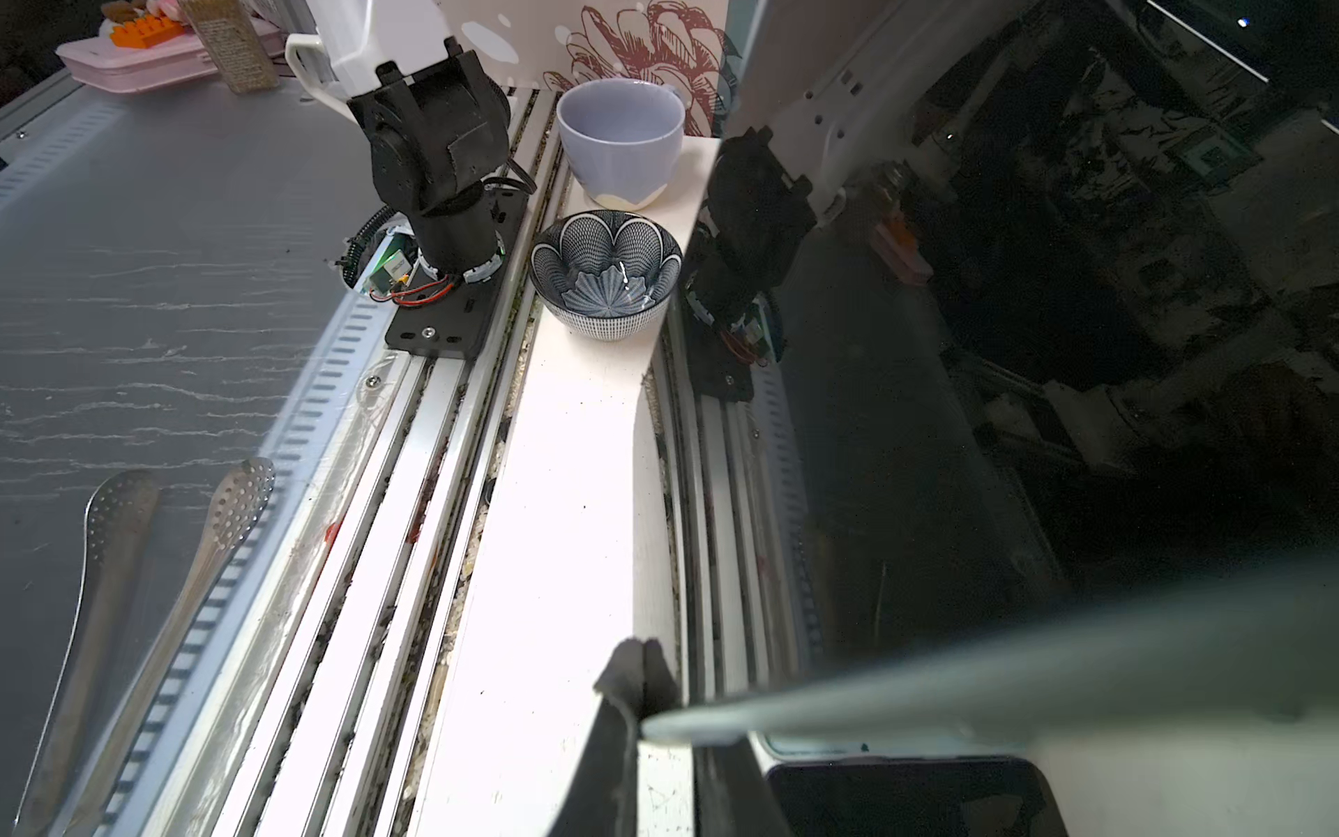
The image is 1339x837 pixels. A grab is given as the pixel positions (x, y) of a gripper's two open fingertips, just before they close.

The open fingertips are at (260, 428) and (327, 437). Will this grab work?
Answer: No

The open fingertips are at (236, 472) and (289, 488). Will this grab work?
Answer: Yes

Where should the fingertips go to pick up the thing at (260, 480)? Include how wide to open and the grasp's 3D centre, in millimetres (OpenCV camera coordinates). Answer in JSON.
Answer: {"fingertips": [[189, 524], [282, 534]], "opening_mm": 55, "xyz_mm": [-257, 66, 280]}

